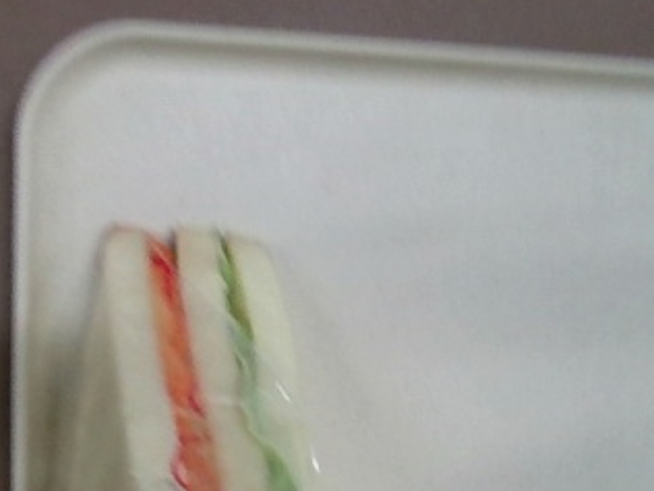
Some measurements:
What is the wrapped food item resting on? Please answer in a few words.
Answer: On a white tray
How long would a straight line from the cream tray located at (557, 297) to the spot at pixel (464, 50) be? I need it in millimeters. Answer in a sentence.
Answer: I get 85 mm.
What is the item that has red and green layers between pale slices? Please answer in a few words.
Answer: A sandwich
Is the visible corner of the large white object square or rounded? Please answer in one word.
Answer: Rounded
Camera-to-sandwich located at (218, 481) range? I need it in millimeters. Tell me briefly.
Answer: About 170 mm.
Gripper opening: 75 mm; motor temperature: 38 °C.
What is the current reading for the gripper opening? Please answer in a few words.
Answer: 75 mm
